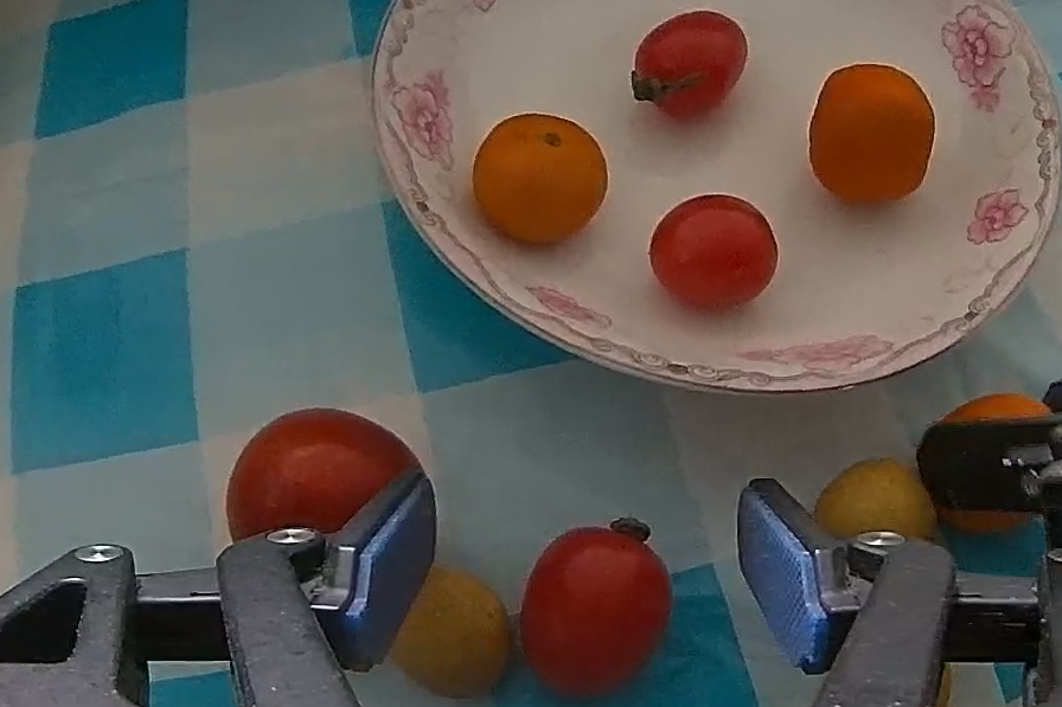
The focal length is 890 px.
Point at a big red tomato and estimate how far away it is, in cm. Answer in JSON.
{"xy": [313, 468], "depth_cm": 16.1}
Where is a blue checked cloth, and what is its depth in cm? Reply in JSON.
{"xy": [155, 244], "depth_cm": 22.6}
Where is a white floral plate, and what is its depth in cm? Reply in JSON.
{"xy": [531, 8], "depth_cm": 25.5}
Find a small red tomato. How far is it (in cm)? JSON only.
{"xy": [596, 602], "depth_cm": 16.4}
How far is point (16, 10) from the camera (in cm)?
27.1
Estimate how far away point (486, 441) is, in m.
0.205
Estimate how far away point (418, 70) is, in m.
0.224
